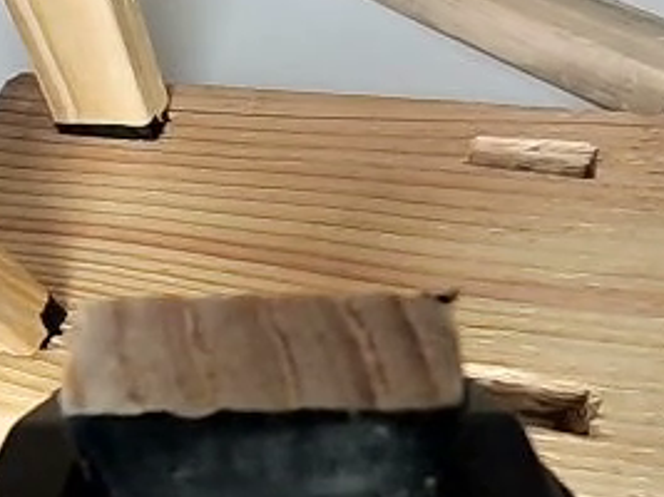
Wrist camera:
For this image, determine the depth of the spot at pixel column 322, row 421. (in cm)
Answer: 6.2 centimeters
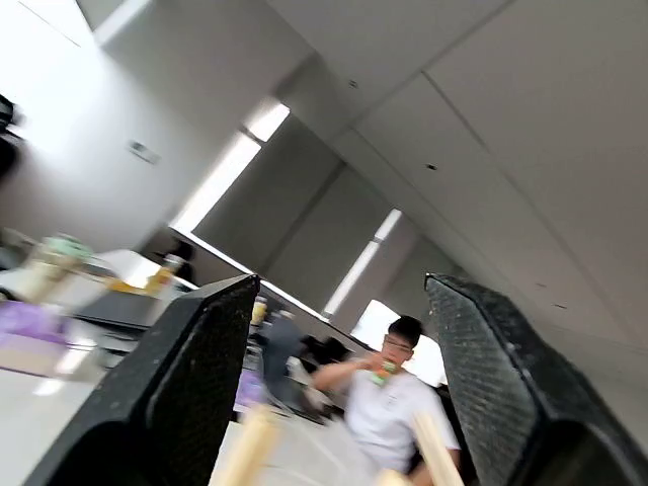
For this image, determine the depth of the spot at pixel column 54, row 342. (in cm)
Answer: 47.9 centimeters
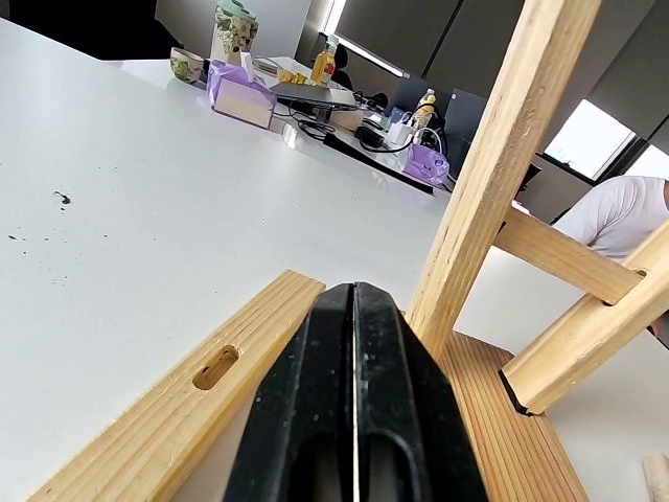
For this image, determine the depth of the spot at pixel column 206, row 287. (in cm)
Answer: 22.1 centimeters
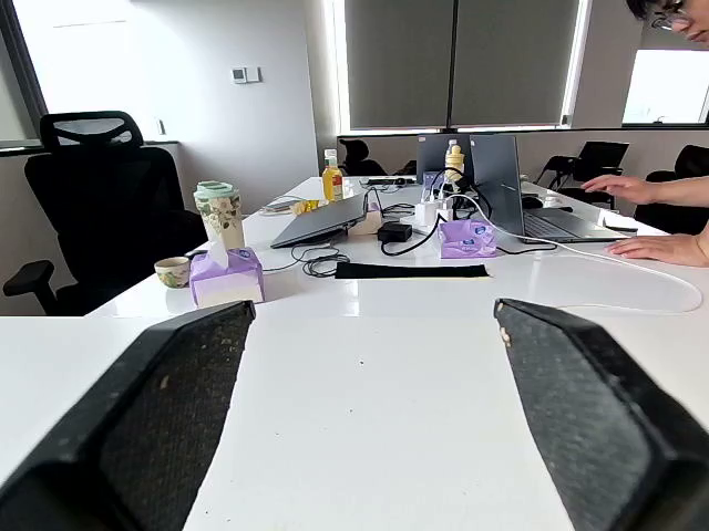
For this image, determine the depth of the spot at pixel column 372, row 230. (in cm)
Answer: 86.2 centimeters
